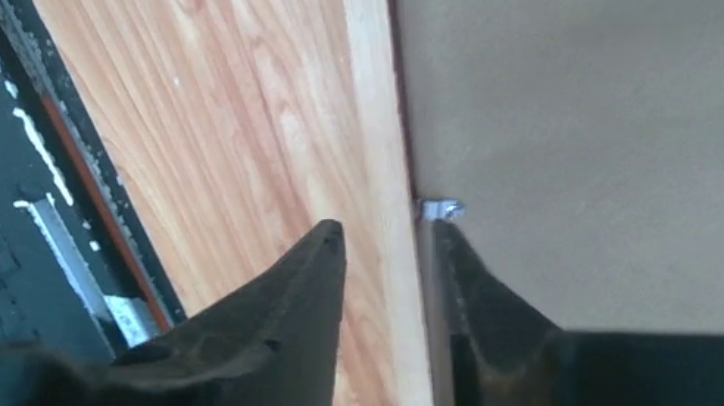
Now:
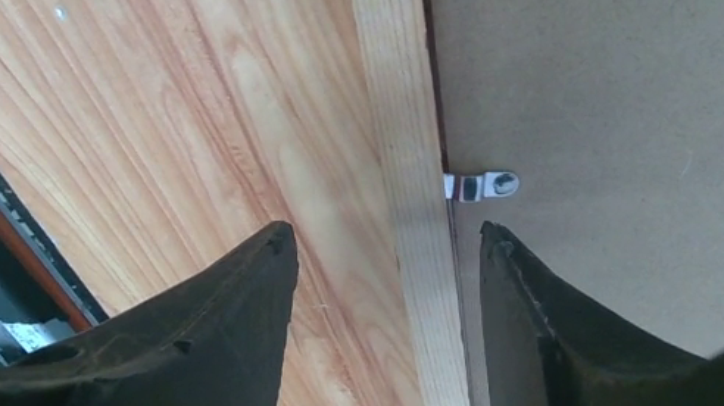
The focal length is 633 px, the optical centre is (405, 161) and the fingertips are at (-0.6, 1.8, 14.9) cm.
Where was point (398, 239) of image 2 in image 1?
[381, 244]
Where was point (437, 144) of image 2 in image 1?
[409, 179]
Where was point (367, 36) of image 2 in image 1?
[362, 105]
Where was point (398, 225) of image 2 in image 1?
[381, 236]
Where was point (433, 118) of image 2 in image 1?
[405, 161]
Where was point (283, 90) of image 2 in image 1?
[311, 138]
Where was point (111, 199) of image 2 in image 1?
[191, 206]
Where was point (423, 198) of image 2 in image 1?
[398, 217]
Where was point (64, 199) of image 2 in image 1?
[160, 204]
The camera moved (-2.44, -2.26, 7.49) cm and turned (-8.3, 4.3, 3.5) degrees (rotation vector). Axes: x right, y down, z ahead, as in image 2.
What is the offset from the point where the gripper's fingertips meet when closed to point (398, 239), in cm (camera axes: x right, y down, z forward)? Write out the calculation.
In image 1: (381, 244)
Lens distortion: small
Corrected for the turn = (381, 244) rotated by (8.3, -4.3, -3.5) degrees = (336, 155)
Parallax in y = 155 - 239 = -84 px
Pixels from centre = 155 - 161 = -6 px
Depth = (focal length * move down - pixels from centre * move ahead) / parallax = (633 * (-2.26) - (-6) * 7.49) / (-84) = (-1430.58 - (-44.94)) / (-84) = -1385.64 / (-84) = 16.5 cm
Right of the camera = (x - centre x) * depth / focal length = (398 - 405) * 16.5 / 633 = -0.2 cm
Down from the camera = (y - centre y) * depth / focal length = (239 - 161) * 16.5 / 633 = 2.0 cm
Offset = (right, down, depth) - fingertips = (-0.2, 2.0, 16.5) - (-0.6, 1.8, 14.9) = (0.4, 0.2, 1.6) cm
Is that point where the fingertips would close? maybe
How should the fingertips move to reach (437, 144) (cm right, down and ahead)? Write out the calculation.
In image 1: (409, 179)
Lens distortion: small
Corrected for the turn = (409, 179) rotated by (8.3, -4.3, -3.5) degrees = (360, 88)
Parallax in x = 360 - 437 = -77 px
Pixels from centre = 360 - 405 = -45 px
Depth = (focal length * move right - pixels from centre * move ahead) / parallax = (633 * (-2.44) - (-45) * 7.49) / (-77) = (-1544.52 - (-337.05)) / (-77) = -1207.47 / (-77) = 15.7 cm
Right of the camera = (x - centre x) * depth / focal length = (437 - 405) * 15.7 / 633 = 0.8 cm
Down from the camera = (y - centre y) * depth / focal length = (144 - 161) * 15.7 / 633 = -0.4 cm
Offset = (right, down, depth) - fingertips = (0.8, -0.4, 15.7) - (-0.6, 1.8, 14.9) = (1.4, -2.2, 0.8) cm
Is that point where the fingertips would close? no
